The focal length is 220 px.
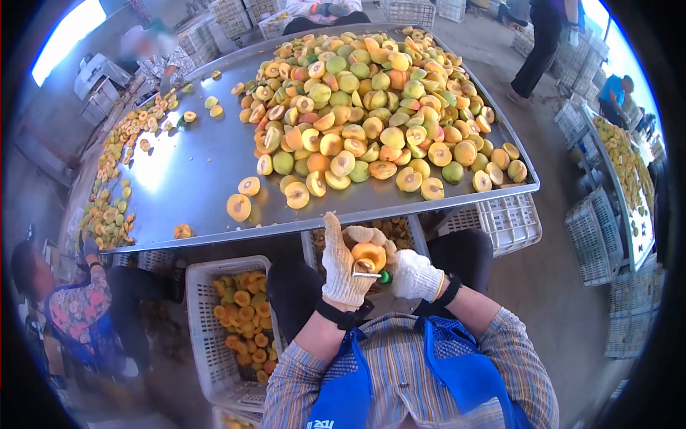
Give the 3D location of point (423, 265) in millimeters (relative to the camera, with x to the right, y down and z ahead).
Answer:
(152, 92, 356)

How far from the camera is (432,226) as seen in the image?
34.55 inches

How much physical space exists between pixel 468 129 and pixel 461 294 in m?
0.48

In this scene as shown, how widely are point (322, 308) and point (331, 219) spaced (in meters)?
0.14

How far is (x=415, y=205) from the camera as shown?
0.47 metres

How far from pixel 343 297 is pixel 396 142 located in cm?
39.0

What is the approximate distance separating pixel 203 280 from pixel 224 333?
0.25 m

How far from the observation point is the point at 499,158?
19.72 inches

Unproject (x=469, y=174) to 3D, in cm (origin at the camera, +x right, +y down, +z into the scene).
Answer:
(38.5, -11.0, 54.6)

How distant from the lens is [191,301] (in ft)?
2.01

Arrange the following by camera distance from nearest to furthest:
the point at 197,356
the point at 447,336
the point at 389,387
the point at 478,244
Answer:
the point at 389,387, the point at 447,336, the point at 478,244, the point at 197,356

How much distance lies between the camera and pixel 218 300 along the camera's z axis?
2.532ft

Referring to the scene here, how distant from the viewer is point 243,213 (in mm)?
532

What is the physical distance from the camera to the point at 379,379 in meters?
0.23

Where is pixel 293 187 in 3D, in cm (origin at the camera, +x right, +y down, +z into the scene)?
(-10.4, -6.1, 52.8)

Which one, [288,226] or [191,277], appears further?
[191,277]

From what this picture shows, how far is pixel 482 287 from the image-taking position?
0.40 m

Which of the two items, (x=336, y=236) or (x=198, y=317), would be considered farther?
(x=198, y=317)

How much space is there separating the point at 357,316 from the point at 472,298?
0.675 ft

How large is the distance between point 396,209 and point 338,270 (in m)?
0.22

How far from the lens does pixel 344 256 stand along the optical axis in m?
0.32

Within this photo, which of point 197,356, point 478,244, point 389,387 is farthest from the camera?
point 197,356

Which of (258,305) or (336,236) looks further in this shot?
(258,305)
